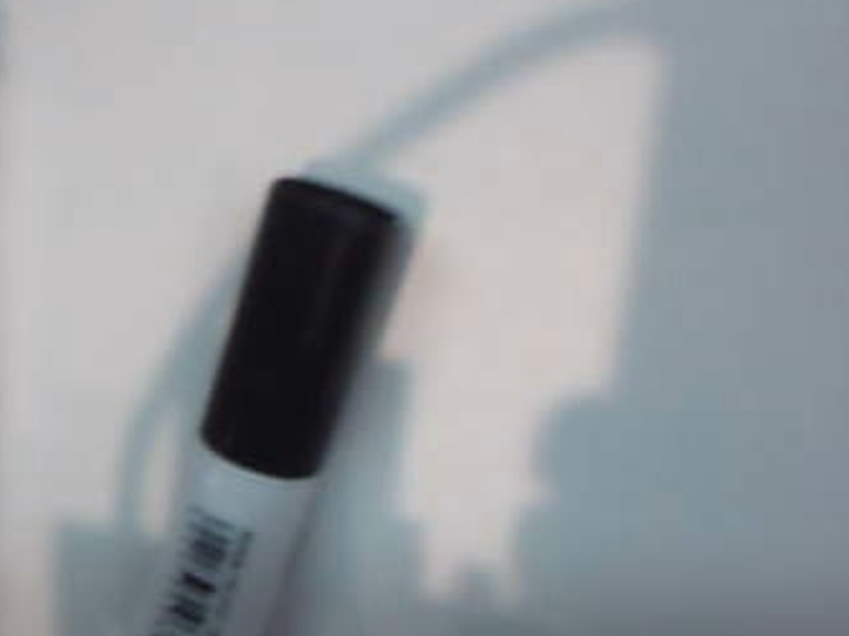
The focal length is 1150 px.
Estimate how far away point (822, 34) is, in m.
0.111
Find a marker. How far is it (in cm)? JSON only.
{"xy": [323, 239], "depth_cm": 11.9}
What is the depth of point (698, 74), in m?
0.116
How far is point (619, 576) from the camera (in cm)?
12.8
